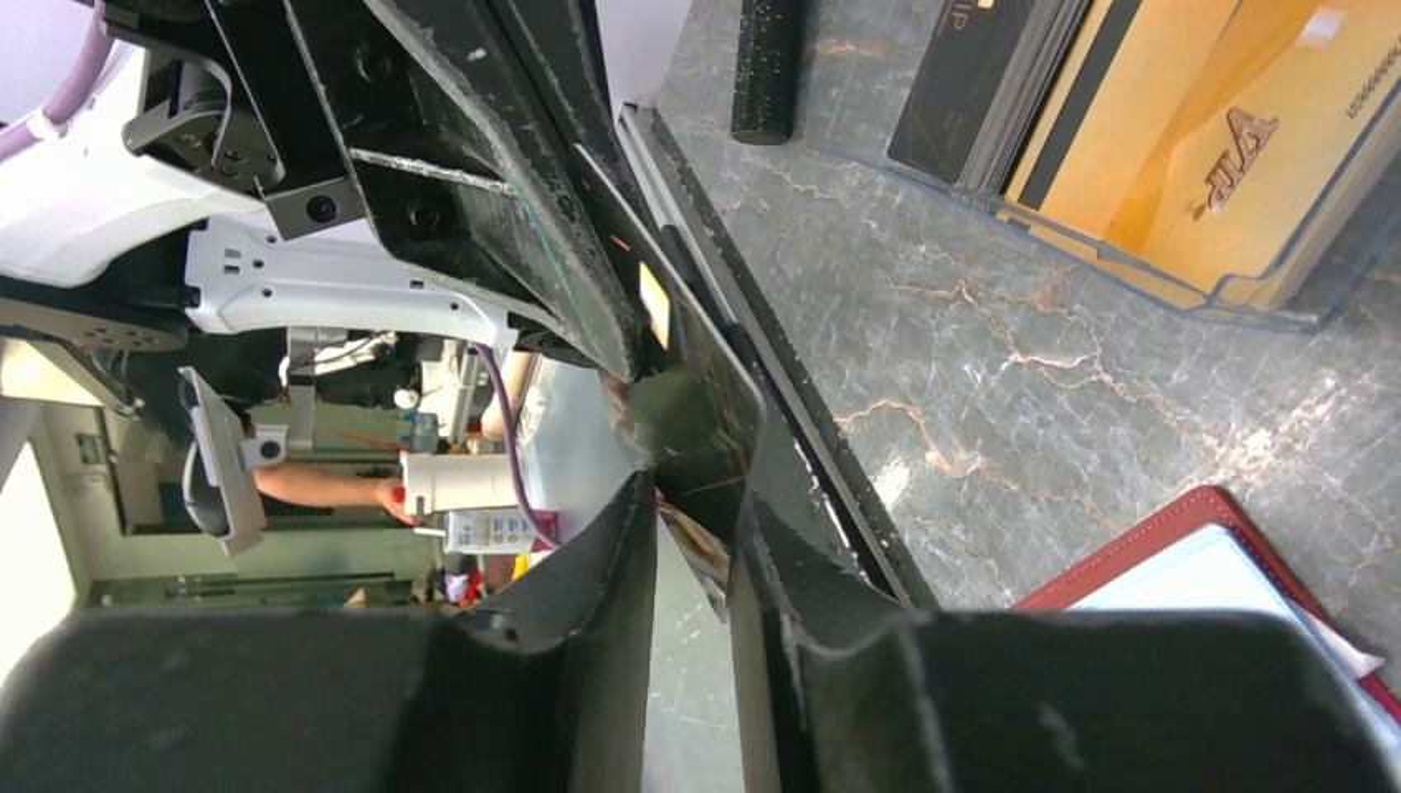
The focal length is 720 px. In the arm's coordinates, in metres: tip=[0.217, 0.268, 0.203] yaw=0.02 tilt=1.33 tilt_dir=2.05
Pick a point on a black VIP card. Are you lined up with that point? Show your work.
Black VIP card: pixel (995, 33)
Spot straight below the gripper: (1194, 495)
Gap right in the picture ≈ -0.041 m
Gap up in the picture ≈ 0.192 m
Picture right, in the arm's axes = (cos(yaw), sin(yaw)) = (cos(0.02), sin(0.02)) = (1.000, 0.020)
Picture up, in the arm's axes = (-sin(yaw), cos(yaw)) = (-0.020, 1.000)
Move = gap right · picture right + gap up · picture up = -0.041 · (1.000, 0.020) + 0.192 · (-0.020, 1.000) = (-0.045, 0.191) m
Target = tip + move = (0.217, 0.268) + (-0.045, 0.191) = (0.172, 0.459) m
Length of the move = √((-0.045)² + 0.191²) = 0.196 m
Lined up (within 0.02 m)? 0.196 ≥ 0.02, so no
